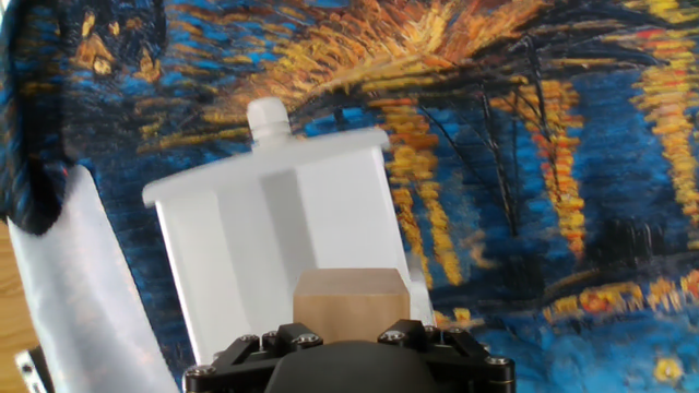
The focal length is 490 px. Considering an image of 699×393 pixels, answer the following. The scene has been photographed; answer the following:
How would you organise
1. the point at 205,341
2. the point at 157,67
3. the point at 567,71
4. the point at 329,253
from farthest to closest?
the point at 157,67
the point at 567,71
the point at 329,253
the point at 205,341

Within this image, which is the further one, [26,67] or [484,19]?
[26,67]

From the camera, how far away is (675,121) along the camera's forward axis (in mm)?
469

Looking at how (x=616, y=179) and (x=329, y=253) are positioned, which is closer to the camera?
(x=329, y=253)

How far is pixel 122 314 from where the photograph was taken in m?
0.538

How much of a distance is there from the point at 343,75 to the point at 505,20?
16.4 cm

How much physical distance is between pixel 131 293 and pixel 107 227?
0.246ft

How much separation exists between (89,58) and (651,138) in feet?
1.870

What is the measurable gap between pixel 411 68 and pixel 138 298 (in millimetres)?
376

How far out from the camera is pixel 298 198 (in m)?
0.404

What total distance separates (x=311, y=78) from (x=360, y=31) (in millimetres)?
67

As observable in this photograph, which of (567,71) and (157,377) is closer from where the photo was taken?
(567,71)

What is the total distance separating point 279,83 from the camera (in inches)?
19.74

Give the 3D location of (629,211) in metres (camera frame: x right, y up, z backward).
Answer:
(0.268, -0.007, -0.481)

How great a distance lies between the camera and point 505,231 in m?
0.493

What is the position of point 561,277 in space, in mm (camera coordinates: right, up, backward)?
(207, -74, -493)

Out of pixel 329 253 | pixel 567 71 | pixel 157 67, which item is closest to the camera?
pixel 329 253

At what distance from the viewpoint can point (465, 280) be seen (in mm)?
503

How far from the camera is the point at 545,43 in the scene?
0.474m

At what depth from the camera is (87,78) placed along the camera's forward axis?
1.706 feet

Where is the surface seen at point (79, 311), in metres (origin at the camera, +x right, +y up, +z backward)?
(-0.300, -0.118, -0.540)

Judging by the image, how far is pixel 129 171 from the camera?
524 millimetres

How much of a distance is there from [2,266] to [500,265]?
2.934 feet
